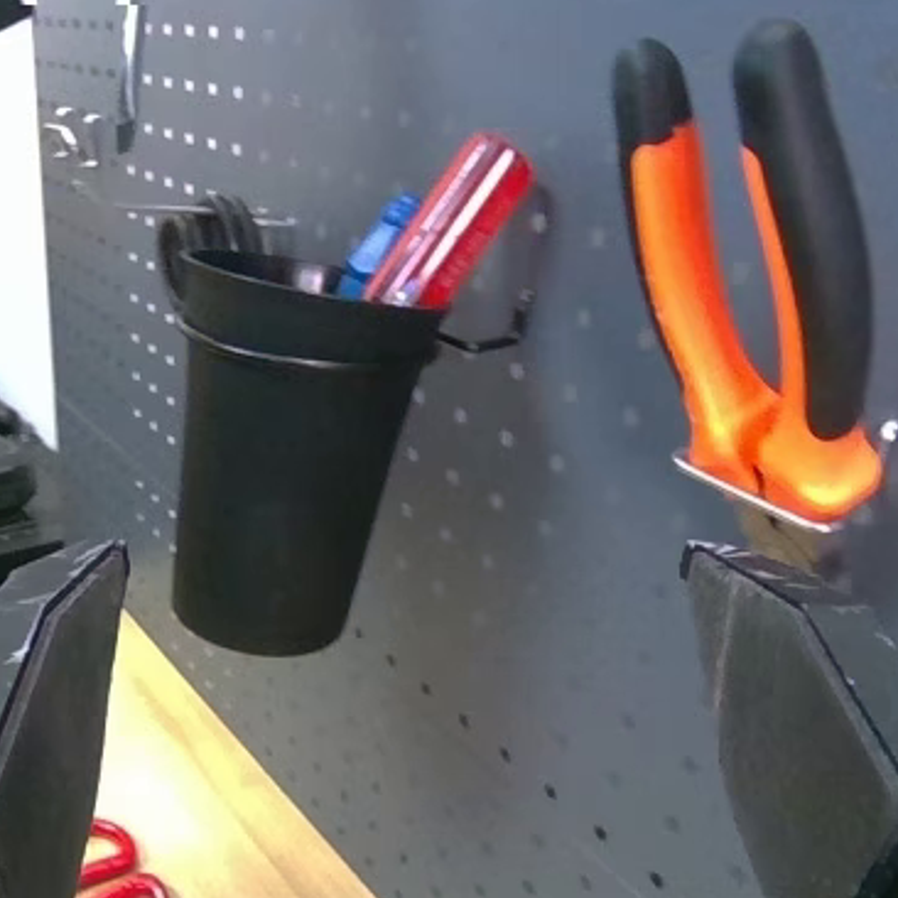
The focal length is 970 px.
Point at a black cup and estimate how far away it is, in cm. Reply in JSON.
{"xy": [300, 371], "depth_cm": 27.7}
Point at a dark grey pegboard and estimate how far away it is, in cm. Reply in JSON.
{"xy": [501, 752], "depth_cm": 36.9}
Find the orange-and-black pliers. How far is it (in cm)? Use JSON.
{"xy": [791, 445], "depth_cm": 21.3}
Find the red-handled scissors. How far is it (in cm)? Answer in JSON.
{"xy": [141, 886], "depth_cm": 46.7}
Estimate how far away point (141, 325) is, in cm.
58.1
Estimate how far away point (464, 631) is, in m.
0.376
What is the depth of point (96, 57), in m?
0.572
